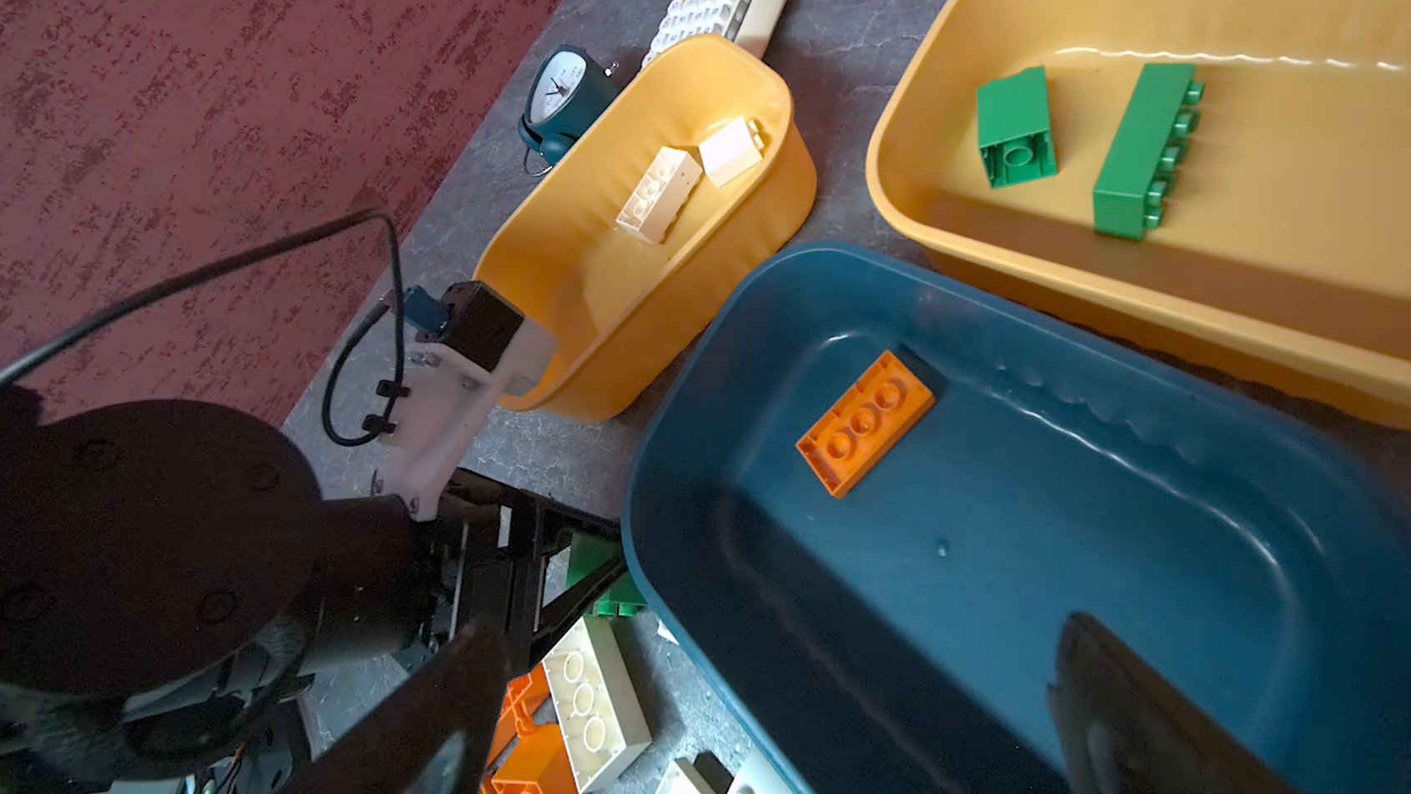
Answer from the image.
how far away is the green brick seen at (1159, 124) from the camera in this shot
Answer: The depth is 231 mm.
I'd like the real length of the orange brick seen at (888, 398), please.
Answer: Around 65 mm long.
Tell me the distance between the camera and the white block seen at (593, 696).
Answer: It's about 272 mm away.
